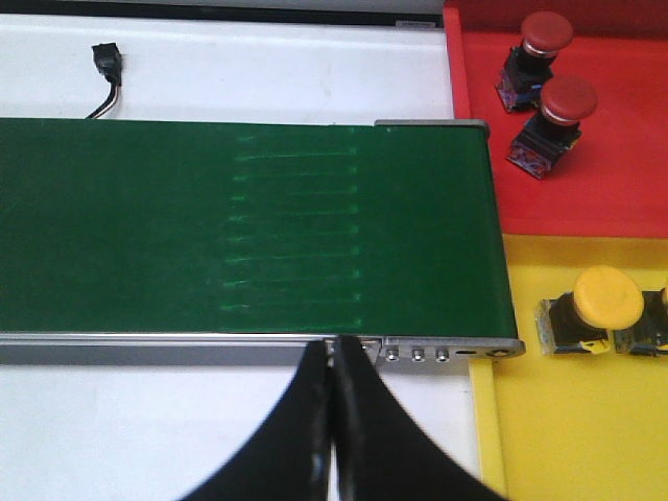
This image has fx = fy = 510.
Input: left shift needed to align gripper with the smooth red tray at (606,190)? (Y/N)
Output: N
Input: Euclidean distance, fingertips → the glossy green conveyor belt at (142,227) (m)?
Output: 0.233 m
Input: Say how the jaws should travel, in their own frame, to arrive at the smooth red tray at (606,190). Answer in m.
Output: 0.213 m right, 0.037 m down and 0.299 m forward
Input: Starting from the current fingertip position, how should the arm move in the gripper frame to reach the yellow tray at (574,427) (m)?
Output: 0.150 m right, 0.156 m down and 0.169 m forward
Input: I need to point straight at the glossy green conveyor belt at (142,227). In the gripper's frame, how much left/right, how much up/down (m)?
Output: 0.119 m left and 0.033 m down
